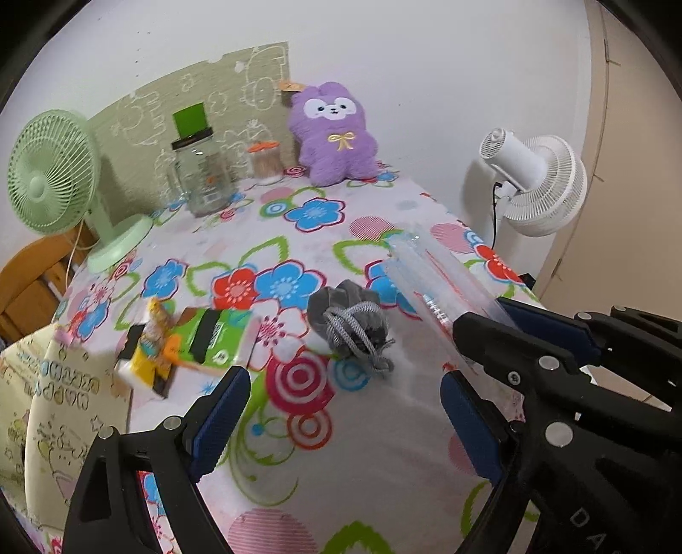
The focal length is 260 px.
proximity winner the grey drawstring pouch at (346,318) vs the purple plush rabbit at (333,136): the grey drawstring pouch
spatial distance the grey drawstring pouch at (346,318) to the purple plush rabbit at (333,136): 33.6 cm
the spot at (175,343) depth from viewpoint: 17.6 cm
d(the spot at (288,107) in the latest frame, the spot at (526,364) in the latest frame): 55.0 cm
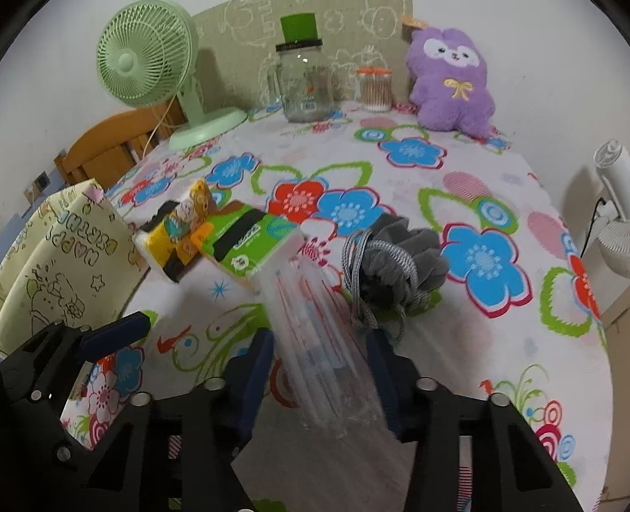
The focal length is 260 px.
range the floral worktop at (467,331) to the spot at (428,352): 2.9 cm
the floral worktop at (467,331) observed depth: 12.5 cm
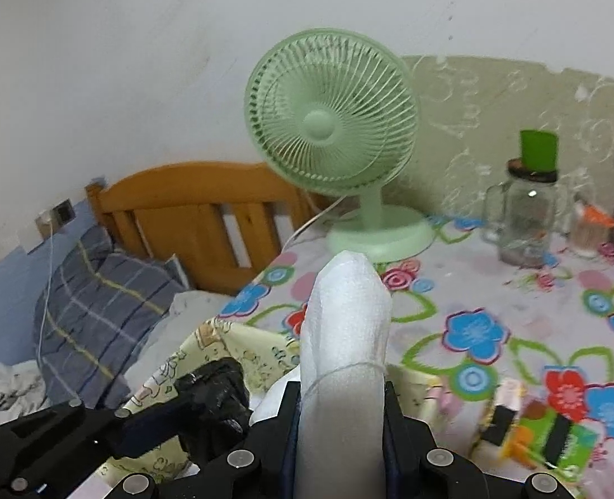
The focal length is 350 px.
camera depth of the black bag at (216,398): 14.6 cm
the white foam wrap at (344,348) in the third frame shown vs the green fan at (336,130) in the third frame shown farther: the green fan
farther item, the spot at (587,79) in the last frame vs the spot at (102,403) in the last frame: the spot at (102,403) in the last frame
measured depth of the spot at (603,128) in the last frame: 36.2 cm
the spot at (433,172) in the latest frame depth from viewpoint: 56.1 cm
